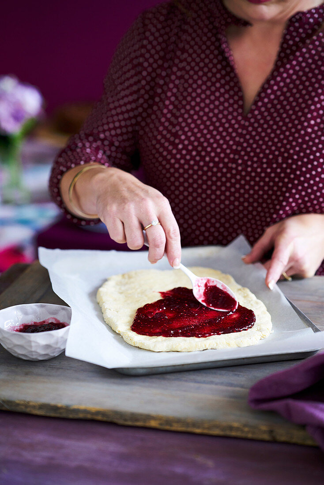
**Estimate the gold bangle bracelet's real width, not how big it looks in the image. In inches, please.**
2.2 inches

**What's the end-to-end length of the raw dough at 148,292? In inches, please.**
9.1 inches

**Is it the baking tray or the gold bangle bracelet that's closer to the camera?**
the baking tray

